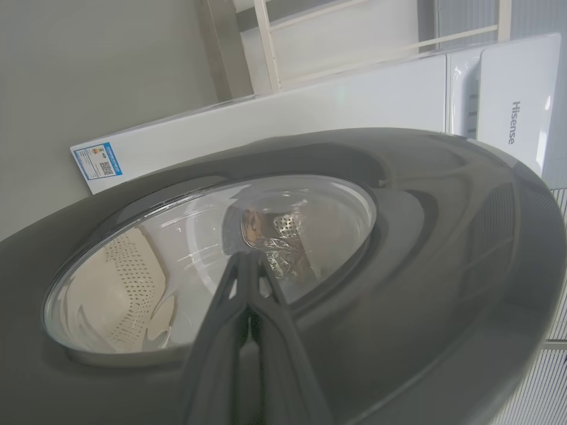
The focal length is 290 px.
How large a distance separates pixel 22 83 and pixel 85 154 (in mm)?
159

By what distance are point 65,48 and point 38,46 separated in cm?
5.9

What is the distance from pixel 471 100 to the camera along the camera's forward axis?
368 mm

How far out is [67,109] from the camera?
53.6cm

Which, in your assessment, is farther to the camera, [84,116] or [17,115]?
[84,116]

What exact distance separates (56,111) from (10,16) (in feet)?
0.57

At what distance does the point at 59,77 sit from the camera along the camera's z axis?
522 mm

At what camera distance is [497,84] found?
1.170 feet

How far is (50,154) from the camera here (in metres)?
0.50

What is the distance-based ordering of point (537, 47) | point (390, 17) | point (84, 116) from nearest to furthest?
point (537, 47) < point (84, 116) < point (390, 17)

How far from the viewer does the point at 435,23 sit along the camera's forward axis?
0.92 meters

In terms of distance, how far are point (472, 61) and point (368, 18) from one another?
76.3 cm

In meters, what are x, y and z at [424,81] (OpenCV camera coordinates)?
(0.177, -0.165, 0.370)

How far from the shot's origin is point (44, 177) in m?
0.49

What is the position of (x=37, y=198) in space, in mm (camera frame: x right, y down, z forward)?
(-449, -26, 479)

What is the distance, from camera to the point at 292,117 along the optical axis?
42.0 centimetres

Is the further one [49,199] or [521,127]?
[49,199]

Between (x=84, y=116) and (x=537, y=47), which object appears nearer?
(x=537, y=47)

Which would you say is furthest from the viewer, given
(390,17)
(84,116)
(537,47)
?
(390,17)

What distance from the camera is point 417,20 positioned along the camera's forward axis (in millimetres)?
931

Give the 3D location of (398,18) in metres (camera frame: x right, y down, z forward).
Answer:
(0.374, -0.633, 0.936)

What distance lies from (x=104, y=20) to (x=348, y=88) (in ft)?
2.08

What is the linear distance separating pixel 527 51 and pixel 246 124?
35.5 cm
